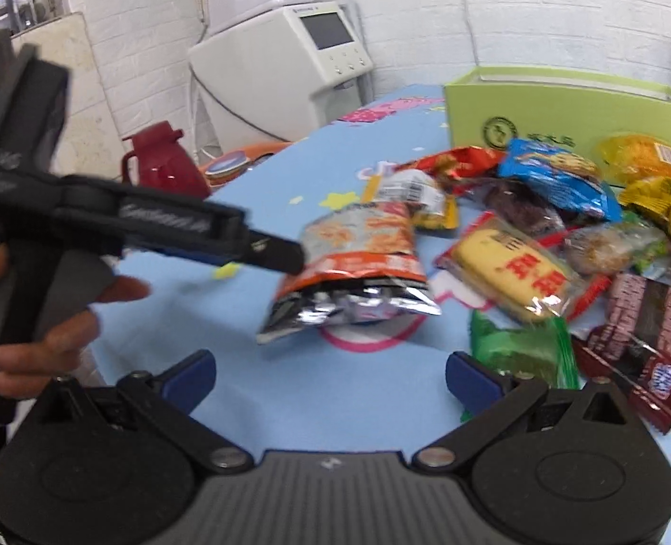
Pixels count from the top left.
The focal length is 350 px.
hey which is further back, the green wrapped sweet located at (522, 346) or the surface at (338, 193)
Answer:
surface at (338, 193)
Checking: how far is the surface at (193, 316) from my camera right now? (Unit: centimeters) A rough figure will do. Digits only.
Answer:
25
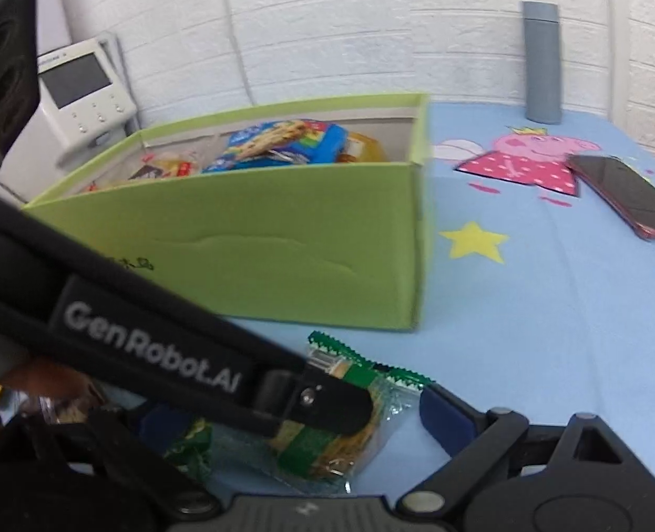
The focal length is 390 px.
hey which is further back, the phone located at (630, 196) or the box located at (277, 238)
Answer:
phone
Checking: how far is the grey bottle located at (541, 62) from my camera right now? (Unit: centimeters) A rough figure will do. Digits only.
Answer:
44
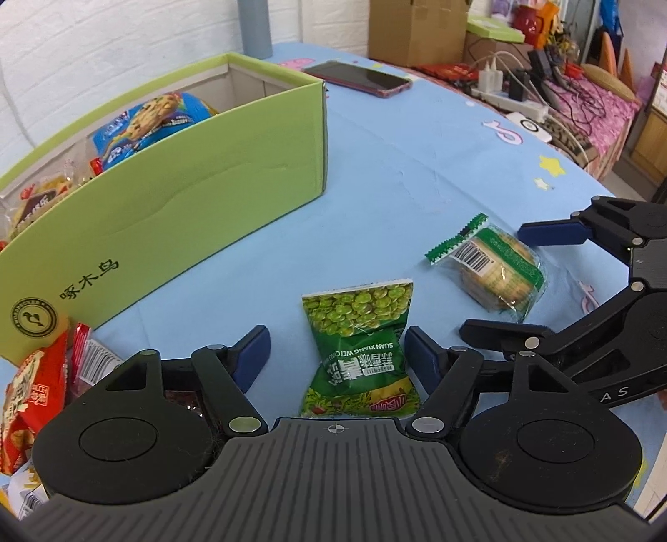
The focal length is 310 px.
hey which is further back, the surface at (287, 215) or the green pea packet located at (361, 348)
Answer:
surface at (287, 215)
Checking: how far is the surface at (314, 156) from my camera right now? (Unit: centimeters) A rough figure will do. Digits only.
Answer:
20
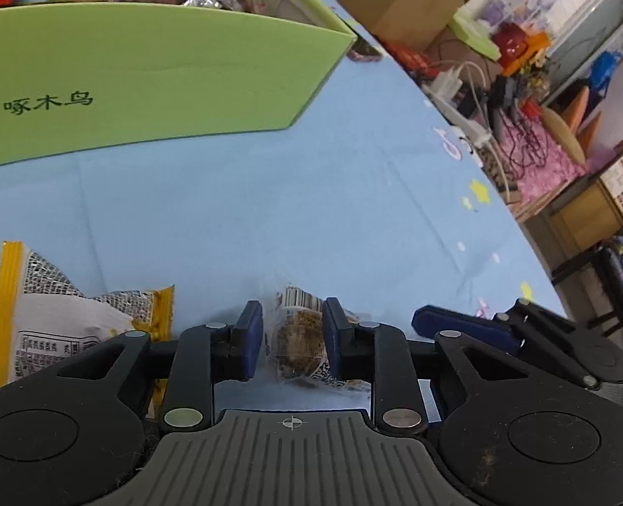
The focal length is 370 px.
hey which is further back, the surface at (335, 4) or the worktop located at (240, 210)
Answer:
surface at (335, 4)
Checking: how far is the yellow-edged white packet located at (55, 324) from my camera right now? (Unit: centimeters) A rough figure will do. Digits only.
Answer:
10
